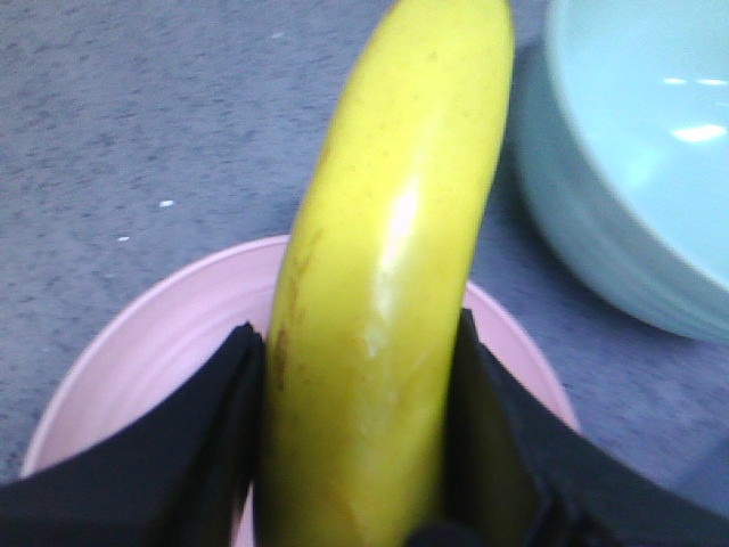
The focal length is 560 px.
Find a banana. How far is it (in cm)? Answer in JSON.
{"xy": [370, 285], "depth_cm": 9.8}
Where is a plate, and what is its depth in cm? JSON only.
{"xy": [155, 344], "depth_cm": 21.6}
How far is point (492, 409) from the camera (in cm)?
9.1
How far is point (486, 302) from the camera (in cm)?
23.6
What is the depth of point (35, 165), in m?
0.25
